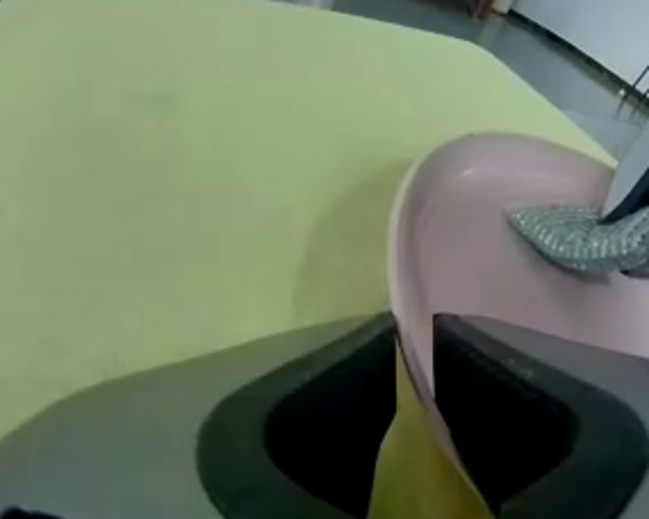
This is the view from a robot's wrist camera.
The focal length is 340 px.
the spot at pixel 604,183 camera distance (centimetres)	17.3
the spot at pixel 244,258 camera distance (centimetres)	15.2
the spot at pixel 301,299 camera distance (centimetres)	14.7
